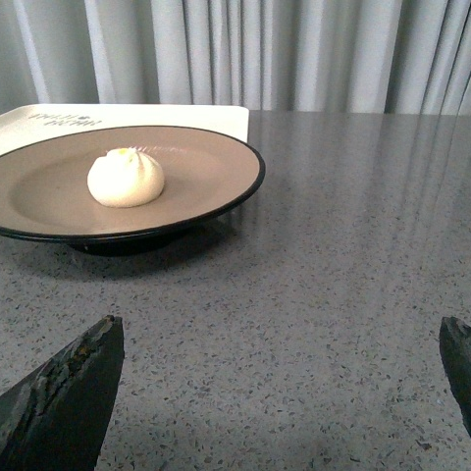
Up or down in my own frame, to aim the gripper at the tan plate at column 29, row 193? down
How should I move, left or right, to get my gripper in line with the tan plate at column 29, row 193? left
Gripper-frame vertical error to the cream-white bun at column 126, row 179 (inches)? down: 1.4
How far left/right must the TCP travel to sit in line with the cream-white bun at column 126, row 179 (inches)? left: 3.7
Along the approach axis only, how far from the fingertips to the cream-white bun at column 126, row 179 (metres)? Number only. 0.197
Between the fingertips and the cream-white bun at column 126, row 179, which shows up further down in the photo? the fingertips
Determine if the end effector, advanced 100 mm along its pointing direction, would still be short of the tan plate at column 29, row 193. yes
